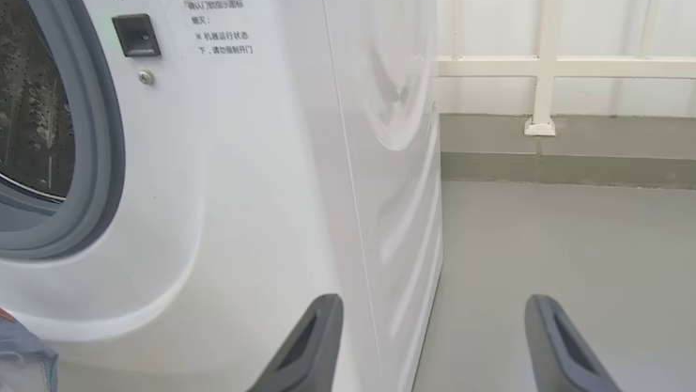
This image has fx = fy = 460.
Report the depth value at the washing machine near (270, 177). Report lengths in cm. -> 26.4 cm
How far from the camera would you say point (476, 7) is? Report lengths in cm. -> 92.0 cm
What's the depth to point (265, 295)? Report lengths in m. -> 0.316 m
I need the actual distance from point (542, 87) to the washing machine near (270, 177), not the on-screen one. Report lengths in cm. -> 81.6 cm
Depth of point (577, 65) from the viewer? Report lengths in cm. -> 87.6 cm
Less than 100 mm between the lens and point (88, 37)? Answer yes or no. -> No
